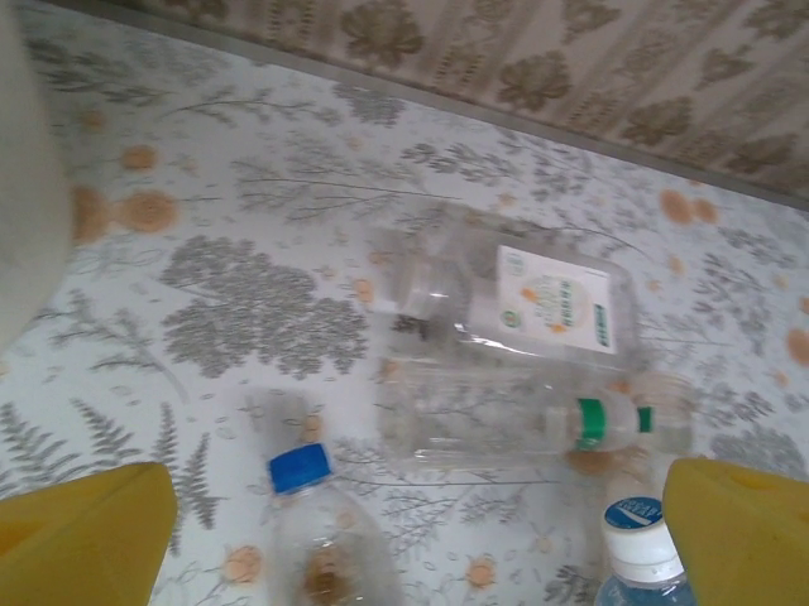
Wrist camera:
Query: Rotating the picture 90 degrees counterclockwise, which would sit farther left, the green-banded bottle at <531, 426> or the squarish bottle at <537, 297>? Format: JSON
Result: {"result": "the squarish bottle"}
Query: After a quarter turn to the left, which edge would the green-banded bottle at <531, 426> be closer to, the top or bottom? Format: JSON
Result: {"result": "top"}
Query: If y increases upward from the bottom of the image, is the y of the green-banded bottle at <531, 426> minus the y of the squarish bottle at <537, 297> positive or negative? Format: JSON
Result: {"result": "negative"}
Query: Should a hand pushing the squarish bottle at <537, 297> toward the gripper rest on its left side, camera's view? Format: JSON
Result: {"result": "no"}
